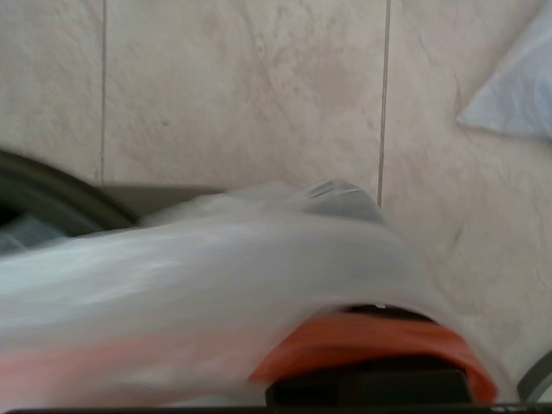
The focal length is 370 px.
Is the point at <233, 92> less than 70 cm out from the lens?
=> Yes
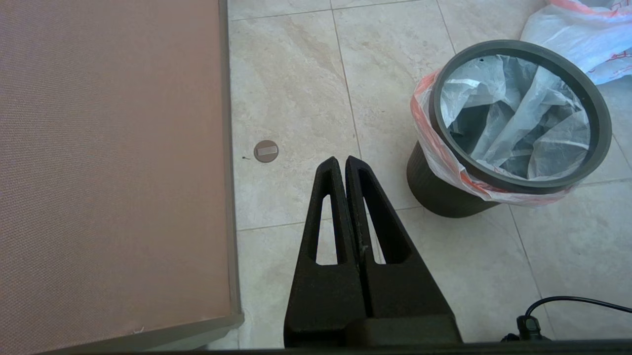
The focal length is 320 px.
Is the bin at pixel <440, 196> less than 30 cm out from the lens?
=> No
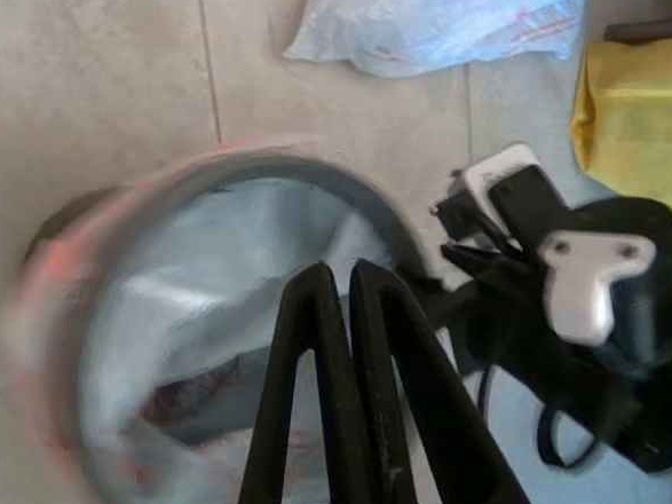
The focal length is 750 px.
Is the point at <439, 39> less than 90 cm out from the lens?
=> Yes
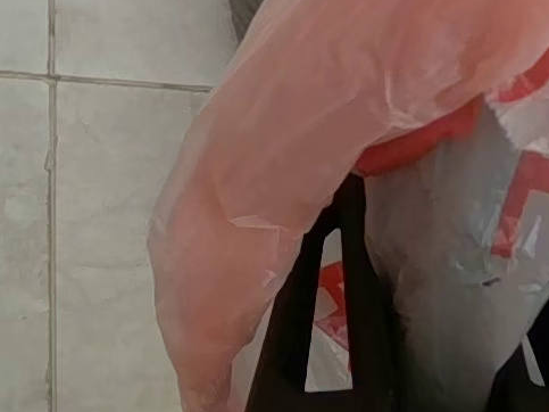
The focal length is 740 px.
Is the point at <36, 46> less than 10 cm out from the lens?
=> No
